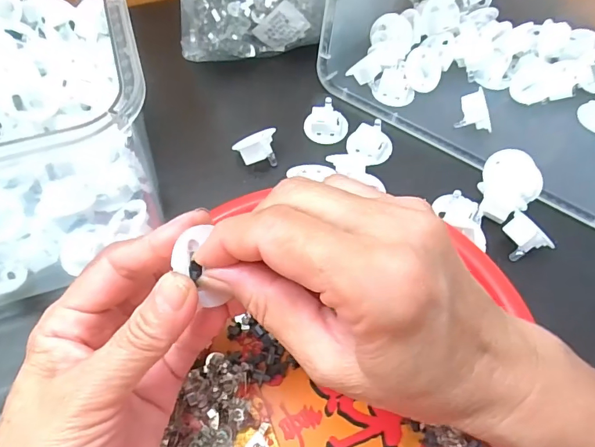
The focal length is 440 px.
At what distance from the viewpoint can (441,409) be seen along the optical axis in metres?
0.152

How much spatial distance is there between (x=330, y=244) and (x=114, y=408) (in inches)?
4.00

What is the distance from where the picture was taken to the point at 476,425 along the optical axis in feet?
0.528

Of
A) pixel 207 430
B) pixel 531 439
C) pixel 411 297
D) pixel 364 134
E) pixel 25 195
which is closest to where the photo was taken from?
pixel 411 297

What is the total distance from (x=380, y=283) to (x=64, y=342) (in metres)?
0.133

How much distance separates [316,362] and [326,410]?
0.093 meters

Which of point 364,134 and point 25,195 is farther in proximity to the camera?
point 364,134

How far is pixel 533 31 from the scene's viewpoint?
0.348m

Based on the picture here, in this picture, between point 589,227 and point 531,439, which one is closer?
point 531,439

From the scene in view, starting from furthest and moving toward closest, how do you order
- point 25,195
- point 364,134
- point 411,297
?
point 364,134
point 25,195
point 411,297

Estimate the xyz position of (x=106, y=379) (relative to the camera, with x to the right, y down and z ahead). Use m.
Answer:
(-0.068, 0.056, 0.158)

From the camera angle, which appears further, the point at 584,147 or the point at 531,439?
the point at 584,147

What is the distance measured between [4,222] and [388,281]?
0.775ft

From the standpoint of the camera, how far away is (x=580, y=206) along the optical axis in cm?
29.6

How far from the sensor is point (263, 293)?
6.46 inches

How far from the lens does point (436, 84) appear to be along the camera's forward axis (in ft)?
1.127

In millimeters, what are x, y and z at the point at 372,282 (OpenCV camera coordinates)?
(22, 17, 127)

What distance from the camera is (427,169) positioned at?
320mm

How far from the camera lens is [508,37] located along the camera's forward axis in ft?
1.148

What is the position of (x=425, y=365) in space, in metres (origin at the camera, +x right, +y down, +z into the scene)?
(0.041, 0.045, 0.140)

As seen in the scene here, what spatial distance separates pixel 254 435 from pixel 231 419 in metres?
0.015

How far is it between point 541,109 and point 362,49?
148 millimetres

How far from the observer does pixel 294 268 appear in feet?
0.456
